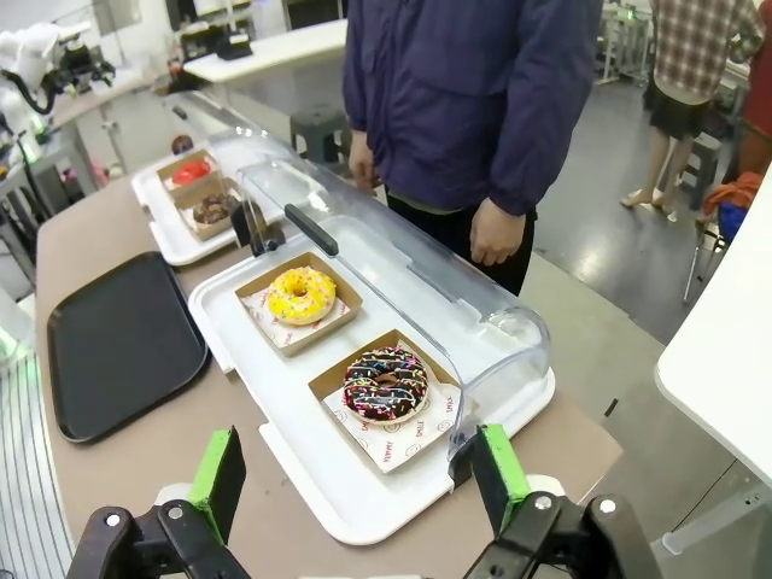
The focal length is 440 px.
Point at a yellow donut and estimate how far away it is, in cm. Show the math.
Pixel: (302, 296)
Edges: (268, 296), (334, 296)
Size in the image = 334 - 268 = 66 px
Actual size ~ 9.1 cm
Depth = focal length * actual size / size in the image = 440 * 9.1 / 66 = 60.7 cm
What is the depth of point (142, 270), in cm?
70.6
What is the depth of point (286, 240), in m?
0.669
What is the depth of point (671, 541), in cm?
64.0
